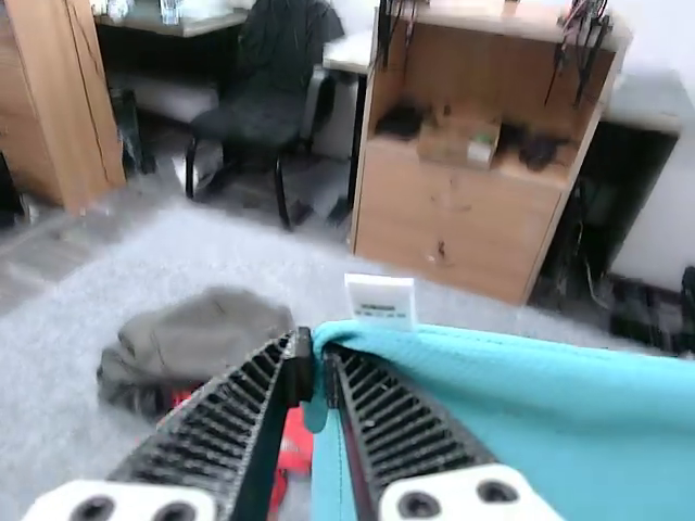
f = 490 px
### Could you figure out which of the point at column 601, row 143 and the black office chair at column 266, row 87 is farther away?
the black office chair at column 266, row 87

